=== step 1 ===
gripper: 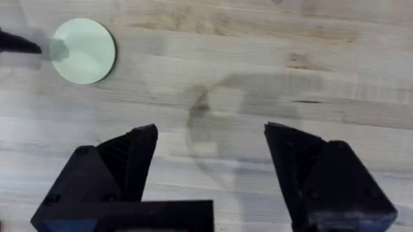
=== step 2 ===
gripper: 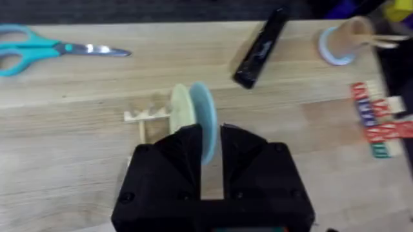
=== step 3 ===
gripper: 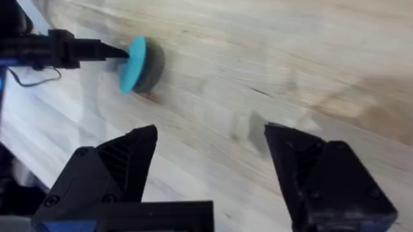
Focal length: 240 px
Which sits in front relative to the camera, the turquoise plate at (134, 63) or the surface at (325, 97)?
Of the turquoise plate at (134, 63) and the surface at (325, 97), the lower depth value goes to the surface at (325, 97).
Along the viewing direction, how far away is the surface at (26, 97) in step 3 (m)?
The surface at (26, 97) in step 3 lies at roughly 0.697 m from the camera.
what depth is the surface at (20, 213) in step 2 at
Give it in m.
The surface at (20, 213) in step 2 is at a depth of 0.312 m.
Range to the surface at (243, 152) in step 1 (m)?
The range from the camera to the surface at (243, 152) in step 1 is 0.433 m.
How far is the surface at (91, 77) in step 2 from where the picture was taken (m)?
The surface at (91, 77) in step 2 is at a depth of 0.374 m.
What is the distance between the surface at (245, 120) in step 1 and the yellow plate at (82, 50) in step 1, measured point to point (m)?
The yellow plate at (82, 50) in step 1 lies at a distance from the surface at (245, 120) in step 1 of about 0.318 m.
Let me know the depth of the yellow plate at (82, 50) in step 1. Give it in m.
The yellow plate at (82, 50) in step 1 lies at roughly 0.422 m from the camera.
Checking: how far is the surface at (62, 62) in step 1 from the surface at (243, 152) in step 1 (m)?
The estimated distance from the surface at (243, 152) in step 1 to the surface at (62, 62) in step 1 is 0.365 m.
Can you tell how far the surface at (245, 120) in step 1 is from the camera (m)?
Seen from the camera, the surface at (245, 120) in step 1 lies at a depth of 0.429 m.
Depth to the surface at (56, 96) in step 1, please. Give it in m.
Along the camera's viewing axis, the surface at (56, 96) in step 1 is 0.430 m out.
